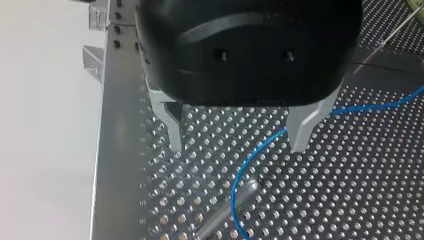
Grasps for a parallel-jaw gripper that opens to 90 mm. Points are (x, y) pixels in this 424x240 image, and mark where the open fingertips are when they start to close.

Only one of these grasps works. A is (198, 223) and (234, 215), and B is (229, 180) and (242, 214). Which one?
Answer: B

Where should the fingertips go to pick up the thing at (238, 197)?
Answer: [[223, 208], [257, 201]]

